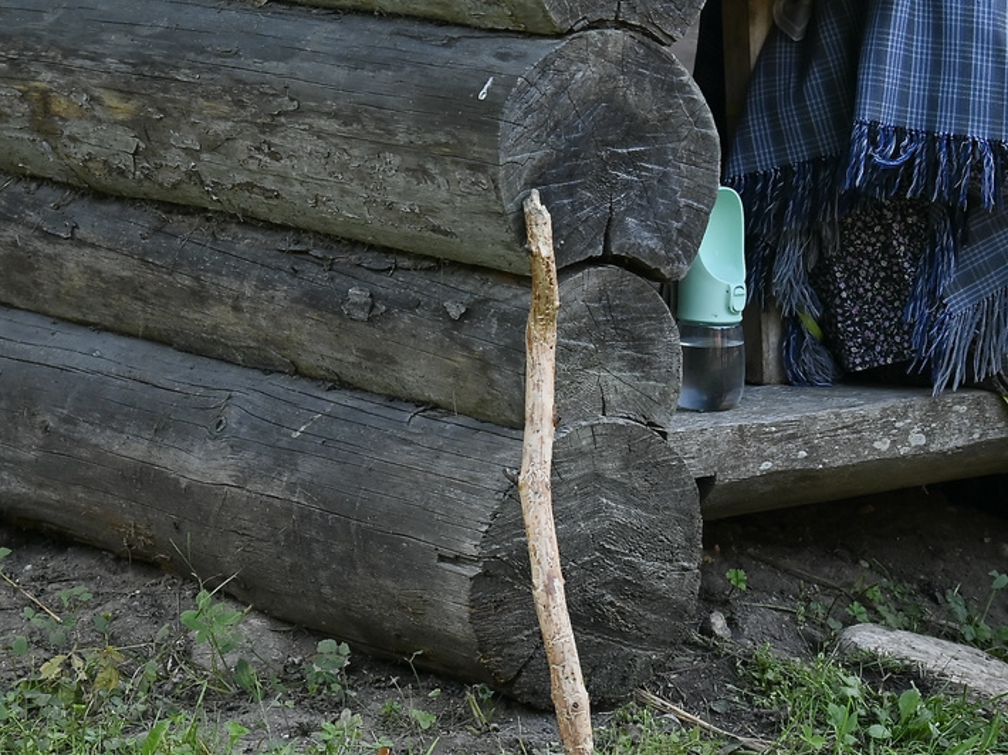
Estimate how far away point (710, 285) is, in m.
3.570
